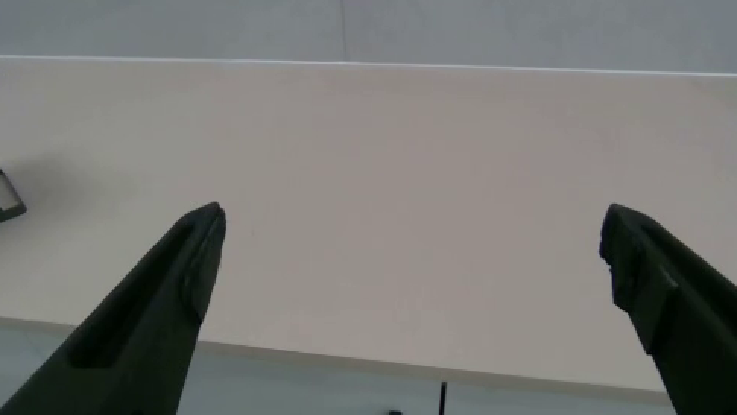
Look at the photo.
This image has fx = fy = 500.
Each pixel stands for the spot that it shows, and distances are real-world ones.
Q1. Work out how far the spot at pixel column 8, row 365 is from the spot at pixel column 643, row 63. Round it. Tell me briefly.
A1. 84 centimetres or so.

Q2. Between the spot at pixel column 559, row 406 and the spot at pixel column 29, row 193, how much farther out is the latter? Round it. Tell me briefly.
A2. Close to 17 centimetres.

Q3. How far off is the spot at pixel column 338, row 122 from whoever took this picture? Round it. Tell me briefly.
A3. About 62 centimetres from the camera.

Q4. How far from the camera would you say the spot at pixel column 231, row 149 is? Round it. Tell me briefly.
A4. Roughly 57 centimetres.

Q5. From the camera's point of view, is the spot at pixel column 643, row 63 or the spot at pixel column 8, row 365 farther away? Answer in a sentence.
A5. The spot at pixel column 643, row 63 is the farther one.

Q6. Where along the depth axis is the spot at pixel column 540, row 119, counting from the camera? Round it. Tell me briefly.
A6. Maybe 60 centimetres.

